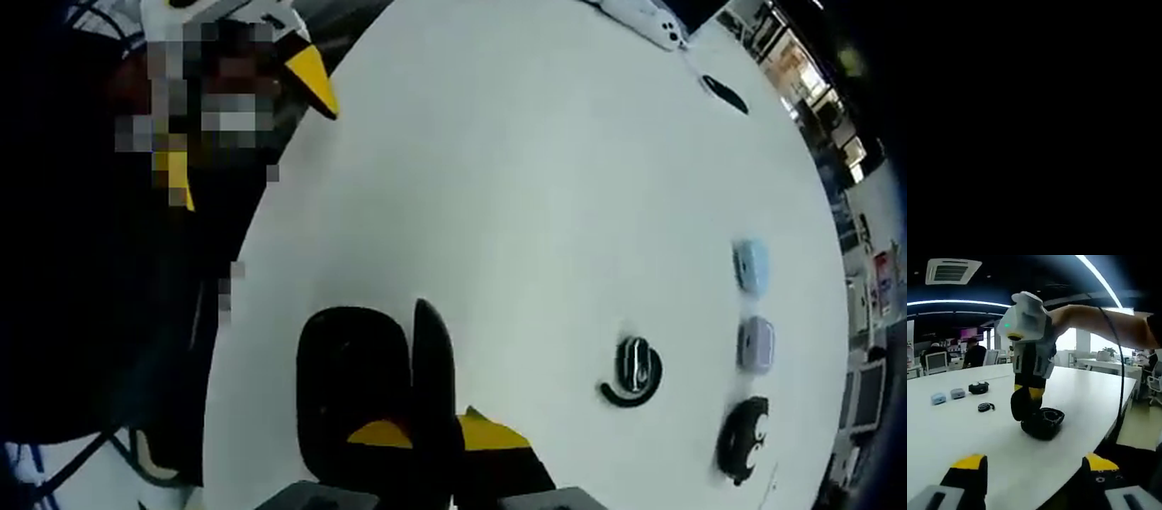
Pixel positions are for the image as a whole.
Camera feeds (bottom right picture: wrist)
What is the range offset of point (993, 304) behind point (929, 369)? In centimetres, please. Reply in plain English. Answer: Roughly 204 cm farther from the camera.
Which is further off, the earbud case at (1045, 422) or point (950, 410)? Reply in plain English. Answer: That would be point (950, 410).
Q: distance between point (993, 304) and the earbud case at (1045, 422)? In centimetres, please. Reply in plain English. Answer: Best guess: 499 cm.
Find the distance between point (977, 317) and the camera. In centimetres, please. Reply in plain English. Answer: 545 cm, roughly.
